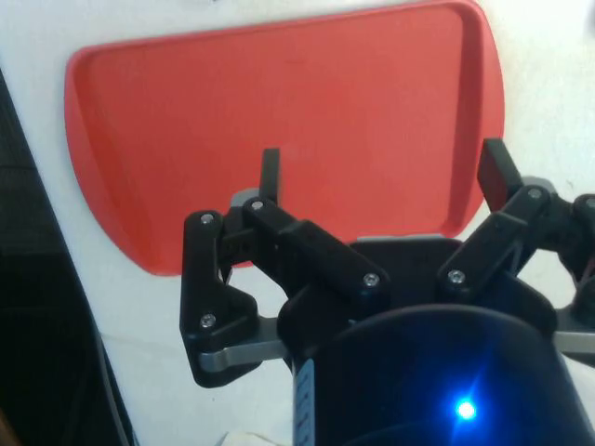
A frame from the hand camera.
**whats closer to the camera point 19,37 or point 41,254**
point 19,37

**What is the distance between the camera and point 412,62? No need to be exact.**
20 inches

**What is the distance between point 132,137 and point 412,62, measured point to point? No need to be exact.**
10 inches

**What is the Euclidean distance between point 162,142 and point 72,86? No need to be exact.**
4 inches

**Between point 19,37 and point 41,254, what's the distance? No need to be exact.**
51 inches

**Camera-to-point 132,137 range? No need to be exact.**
21 inches

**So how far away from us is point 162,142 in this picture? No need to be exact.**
21 inches

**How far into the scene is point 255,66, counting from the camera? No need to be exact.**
19 inches

